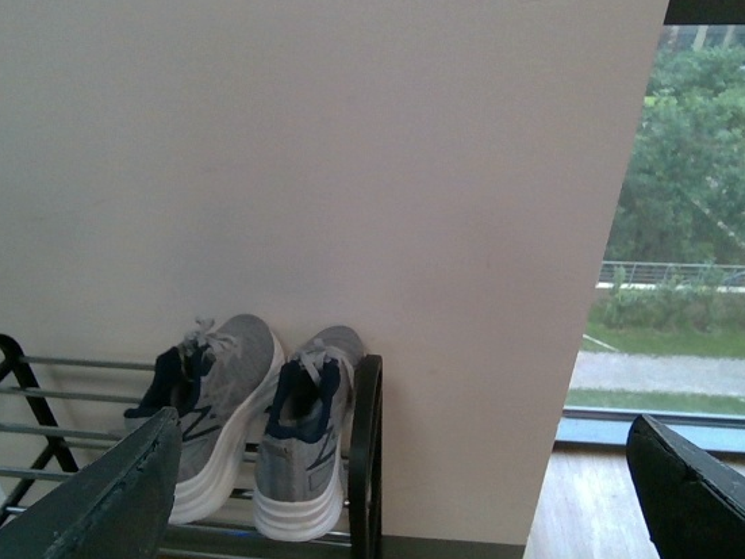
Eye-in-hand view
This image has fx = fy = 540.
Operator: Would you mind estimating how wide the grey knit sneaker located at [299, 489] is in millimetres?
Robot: roughly 67 millimetres
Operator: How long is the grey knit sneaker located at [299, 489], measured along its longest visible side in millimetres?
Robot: roughly 222 millimetres
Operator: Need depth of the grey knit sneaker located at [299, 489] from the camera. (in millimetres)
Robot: roughly 477 millimetres
